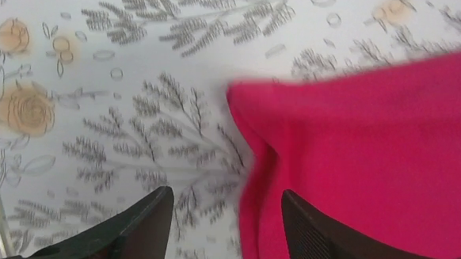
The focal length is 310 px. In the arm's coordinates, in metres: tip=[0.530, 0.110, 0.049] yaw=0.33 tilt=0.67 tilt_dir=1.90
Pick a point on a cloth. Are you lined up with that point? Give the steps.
Cloth: pixel (382, 148)
Where the gripper would land if it went straight down: (225, 178)
Offset right in the image ~ 0.086 m
Offset up in the image ~ 0.018 m
Image right, in the arm's axes = (cos(yaw), sin(yaw)) = (cos(0.33), sin(0.33)) = (0.946, 0.324)
Image up, in the arm's axes = (-sin(yaw), cos(yaw)) = (-0.324, 0.946)
Move = offset right * image right + offset up * image up = 0.086 * (0.946, 0.324) + 0.018 * (-0.324, 0.946) = (0.076, 0.045) m
Goal = tip + move = (0.530, 0.110) + (0.076, 0.045) = (0.606, 0.155) m
Length of the move = sqrt(0.076**2 + 0.045**2) = 0.088 m
Lined up (within 0.02 m)? 0.088 >= 0.02, so no
